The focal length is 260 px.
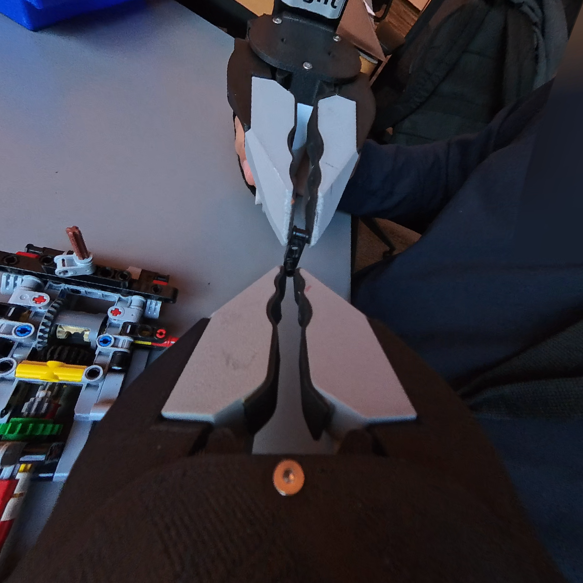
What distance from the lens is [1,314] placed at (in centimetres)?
12.0

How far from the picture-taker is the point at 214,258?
0.212 m

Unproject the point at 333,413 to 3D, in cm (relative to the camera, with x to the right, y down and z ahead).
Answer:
(1.1, 3.1, 6.8)

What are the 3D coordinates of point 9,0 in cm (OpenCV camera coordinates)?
(-23.1, -23.8, 21.6)

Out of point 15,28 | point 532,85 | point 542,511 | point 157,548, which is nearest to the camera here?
point 157,548

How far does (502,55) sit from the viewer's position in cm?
76.0

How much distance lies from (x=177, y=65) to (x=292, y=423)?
1.294 feet

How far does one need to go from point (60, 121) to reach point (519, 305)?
357 mm

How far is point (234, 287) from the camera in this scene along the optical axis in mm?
208

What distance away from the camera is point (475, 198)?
0.214 m

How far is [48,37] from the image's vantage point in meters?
0.239

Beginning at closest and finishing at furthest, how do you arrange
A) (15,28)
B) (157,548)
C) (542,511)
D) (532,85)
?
(157,548) → (542,511) → (15,28) → (532,85)

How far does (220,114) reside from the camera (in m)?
0.298

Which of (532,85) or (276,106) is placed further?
(532,85)

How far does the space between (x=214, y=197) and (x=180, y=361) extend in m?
0.198

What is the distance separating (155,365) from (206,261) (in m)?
0.141

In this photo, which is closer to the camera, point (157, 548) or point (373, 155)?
point (157, 548)

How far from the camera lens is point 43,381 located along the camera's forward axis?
12.4cm

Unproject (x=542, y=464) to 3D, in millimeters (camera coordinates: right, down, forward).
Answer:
(125, 86, 130)

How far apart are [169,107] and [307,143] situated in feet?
0.639

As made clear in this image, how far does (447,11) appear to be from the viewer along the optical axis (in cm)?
85.4

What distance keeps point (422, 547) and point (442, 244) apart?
219mm

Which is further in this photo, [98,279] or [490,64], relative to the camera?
[490,64]
